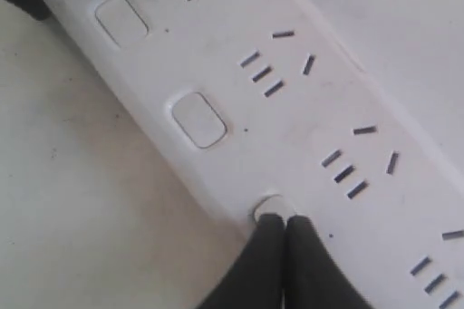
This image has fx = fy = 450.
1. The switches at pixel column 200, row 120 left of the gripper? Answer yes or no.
yes
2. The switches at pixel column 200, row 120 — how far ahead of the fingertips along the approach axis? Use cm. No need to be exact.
3 centimeters
